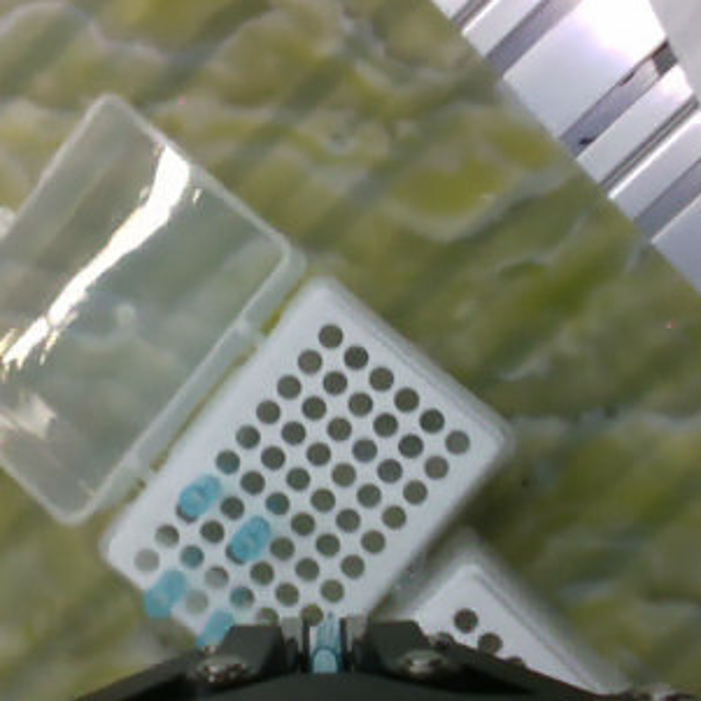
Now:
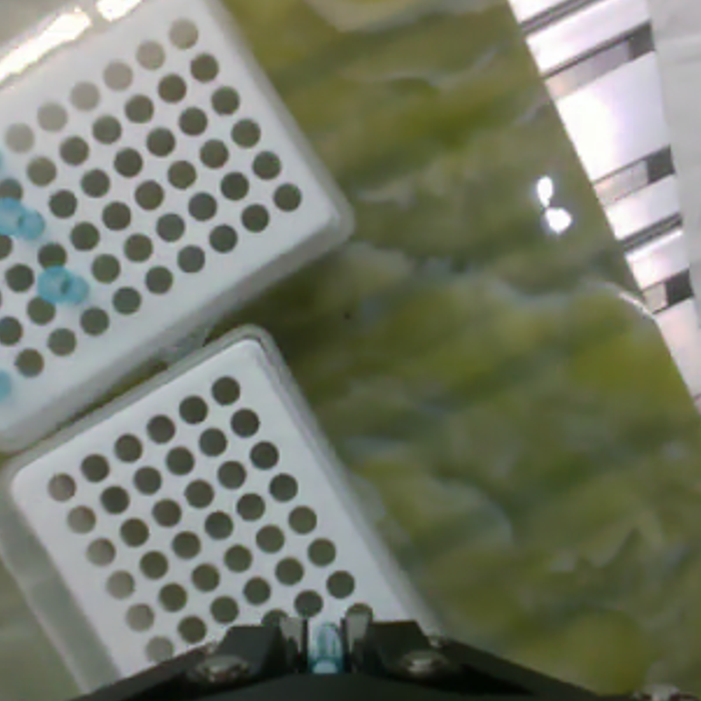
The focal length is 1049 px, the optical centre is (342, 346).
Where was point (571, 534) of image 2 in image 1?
out of view
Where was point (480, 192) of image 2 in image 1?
[610, 341]
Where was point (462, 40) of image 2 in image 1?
[552, 216]
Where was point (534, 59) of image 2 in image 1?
[622, 211]
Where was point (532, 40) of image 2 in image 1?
[614, 195]
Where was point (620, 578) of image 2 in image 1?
out of view
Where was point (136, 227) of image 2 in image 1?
[341, 504]
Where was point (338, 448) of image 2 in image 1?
[554, 599]
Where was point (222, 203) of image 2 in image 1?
[405, 463]
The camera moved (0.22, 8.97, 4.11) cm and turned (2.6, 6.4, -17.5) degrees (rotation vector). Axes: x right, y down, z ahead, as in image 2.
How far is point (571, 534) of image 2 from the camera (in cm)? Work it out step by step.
In image 1: out of view, so can't triangulate
Depth by eye ≈ 35.1 cm
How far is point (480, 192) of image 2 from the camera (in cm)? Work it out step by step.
In image 1: (610, 341)
Lens distortion: small
With the camera's turn undone = (610, 341) rotated by (-2.6, -6.4, 17.5) degrees = (473, 449)
Disparity in y = 449 - 192 = 257 px
Pixels from centre = 449 - 346 = 103 px
Depth = (focal length * move down - pixels from centre * move ahead) / disparity = (1049 * 8.97 - 103 * 4.11) / 257 = (9409.53 - 423.33) / 257 = 8986.2 / 257 = 35.0 cm
